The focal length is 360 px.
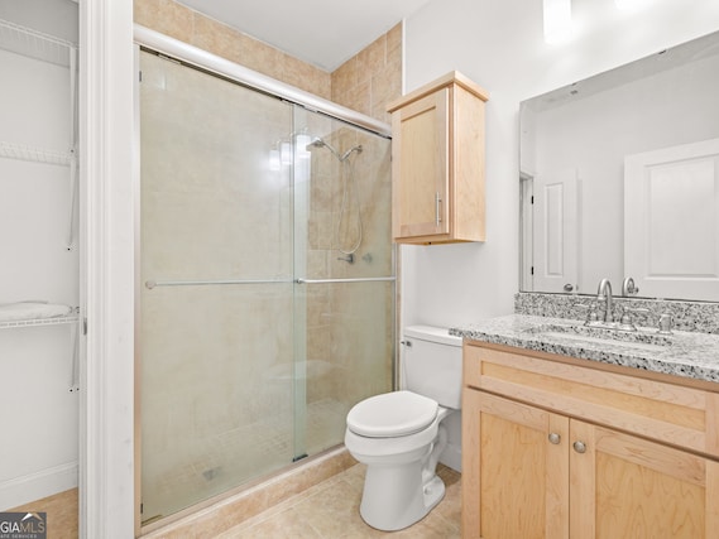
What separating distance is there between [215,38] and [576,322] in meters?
2.49

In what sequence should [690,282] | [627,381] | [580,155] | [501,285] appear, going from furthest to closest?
[501,285] > [580,155] > [690,282] > [627,381]

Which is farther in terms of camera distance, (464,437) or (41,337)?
(41,337)

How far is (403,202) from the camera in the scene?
5.97 ft

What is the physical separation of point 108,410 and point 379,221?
62.0 inches

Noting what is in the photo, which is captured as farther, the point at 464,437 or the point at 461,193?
the point at 461,193

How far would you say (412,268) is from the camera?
218cm

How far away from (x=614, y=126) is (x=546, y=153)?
26 cm

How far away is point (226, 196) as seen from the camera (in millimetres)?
1596

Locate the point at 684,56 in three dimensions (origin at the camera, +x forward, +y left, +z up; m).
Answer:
(1.22, -1.14, 0.75)

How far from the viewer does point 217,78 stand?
155 cm

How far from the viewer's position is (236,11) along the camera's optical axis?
2117 mm

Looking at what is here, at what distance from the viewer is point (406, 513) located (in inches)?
60.0

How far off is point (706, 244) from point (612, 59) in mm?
798

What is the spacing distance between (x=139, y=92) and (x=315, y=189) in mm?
826

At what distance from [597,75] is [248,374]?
1966 millimetres

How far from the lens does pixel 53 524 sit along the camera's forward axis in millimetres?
1521

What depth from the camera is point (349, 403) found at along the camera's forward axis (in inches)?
82.5

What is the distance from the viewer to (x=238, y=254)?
163 centimetres

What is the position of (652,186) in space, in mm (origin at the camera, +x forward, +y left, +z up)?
(1291, -1086, 309)

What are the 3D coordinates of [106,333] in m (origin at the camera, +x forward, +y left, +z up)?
(1.25, 0.86, -0.22)

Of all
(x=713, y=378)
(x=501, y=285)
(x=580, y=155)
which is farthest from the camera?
(x=501, y=285)

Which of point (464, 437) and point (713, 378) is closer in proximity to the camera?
point (713, 378)
